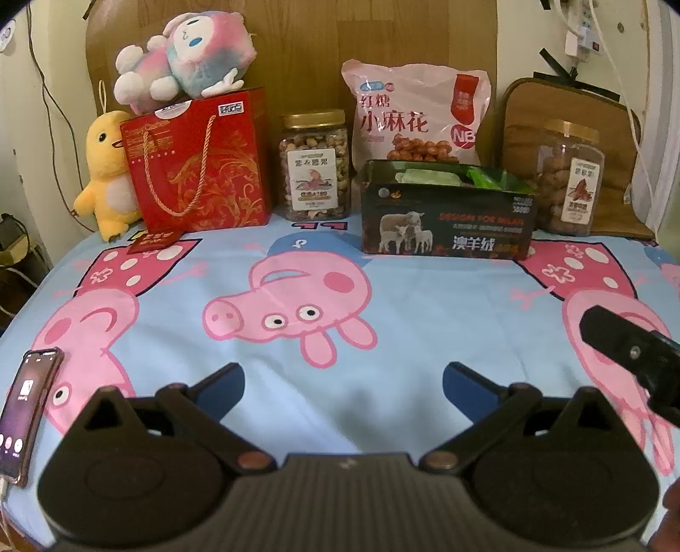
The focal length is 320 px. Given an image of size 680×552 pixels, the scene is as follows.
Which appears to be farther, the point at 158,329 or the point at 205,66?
the point at 205,66

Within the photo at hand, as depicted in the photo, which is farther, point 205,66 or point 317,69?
point 317,69

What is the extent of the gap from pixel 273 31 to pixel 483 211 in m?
0.414

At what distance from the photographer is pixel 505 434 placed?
64 mm

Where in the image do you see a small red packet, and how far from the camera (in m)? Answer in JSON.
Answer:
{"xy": [155, 241], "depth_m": 0.393}

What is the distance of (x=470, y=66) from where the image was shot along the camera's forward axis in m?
0.387

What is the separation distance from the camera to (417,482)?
0.172 ft

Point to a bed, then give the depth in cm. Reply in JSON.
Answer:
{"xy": [417, 340], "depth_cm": 24.3}

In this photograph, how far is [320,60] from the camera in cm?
39.1

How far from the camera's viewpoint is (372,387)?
0.688ft

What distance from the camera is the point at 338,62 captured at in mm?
393

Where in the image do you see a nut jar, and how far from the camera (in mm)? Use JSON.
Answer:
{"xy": [315, 166], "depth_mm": 386}

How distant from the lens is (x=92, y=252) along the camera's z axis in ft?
1.305

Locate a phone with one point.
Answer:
[26, 408]

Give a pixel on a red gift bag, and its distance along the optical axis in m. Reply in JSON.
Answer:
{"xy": [200, 166], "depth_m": 0.368}

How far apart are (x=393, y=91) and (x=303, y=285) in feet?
1.010

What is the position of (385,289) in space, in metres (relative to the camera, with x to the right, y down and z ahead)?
(0.035, -0.002, 0.296)

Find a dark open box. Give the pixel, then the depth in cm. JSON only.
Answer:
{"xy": [446, 225], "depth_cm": 31.9}

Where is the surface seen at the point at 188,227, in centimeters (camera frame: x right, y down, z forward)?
(-23.7, -9.6, 42.2)

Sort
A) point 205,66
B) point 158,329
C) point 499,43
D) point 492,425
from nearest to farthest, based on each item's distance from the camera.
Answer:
point 492,425 < point 158,329 < point 205,66 < point 499,43

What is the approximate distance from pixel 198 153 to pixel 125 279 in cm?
19.0

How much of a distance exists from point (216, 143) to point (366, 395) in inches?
13.82

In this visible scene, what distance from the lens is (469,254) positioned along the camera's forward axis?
0.336 m
